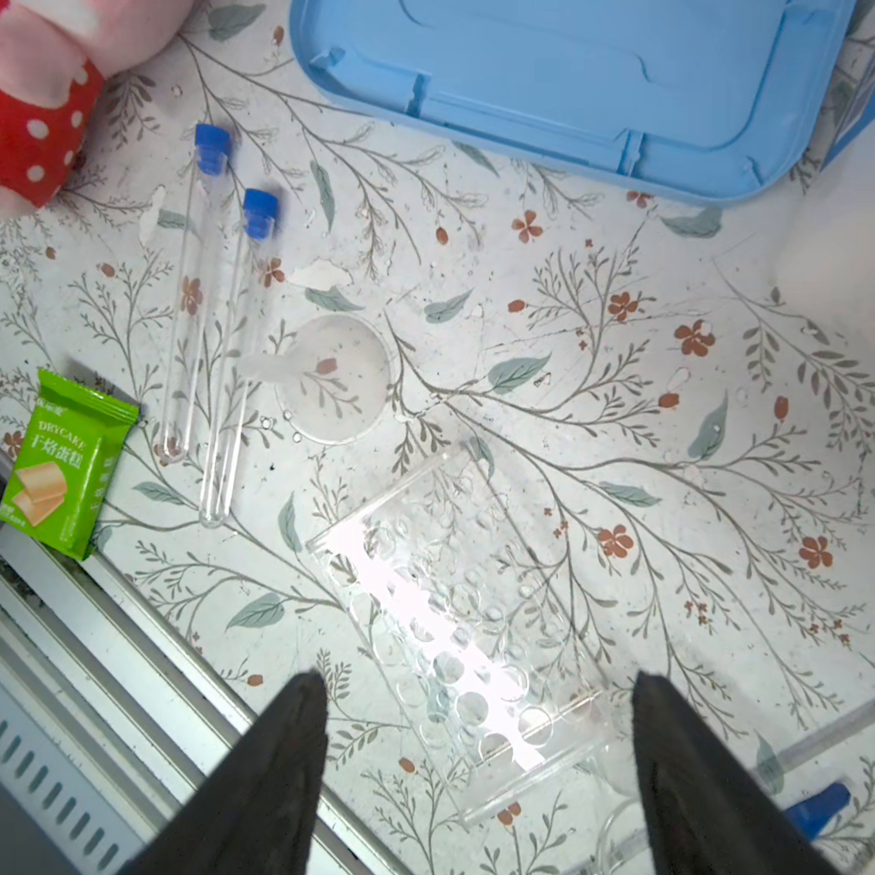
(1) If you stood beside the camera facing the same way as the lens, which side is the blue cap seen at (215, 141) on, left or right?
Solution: Left.
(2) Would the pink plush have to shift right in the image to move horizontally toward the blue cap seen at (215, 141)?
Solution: Yes.
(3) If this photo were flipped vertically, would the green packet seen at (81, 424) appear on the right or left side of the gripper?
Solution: Left.
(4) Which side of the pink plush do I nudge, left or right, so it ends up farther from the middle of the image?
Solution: Right.
